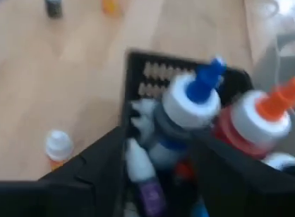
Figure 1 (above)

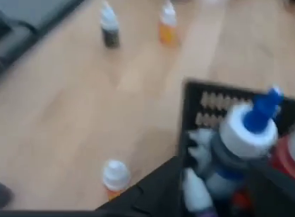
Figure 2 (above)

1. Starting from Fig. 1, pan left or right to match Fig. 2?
left
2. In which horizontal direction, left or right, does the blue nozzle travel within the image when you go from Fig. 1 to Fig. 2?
right
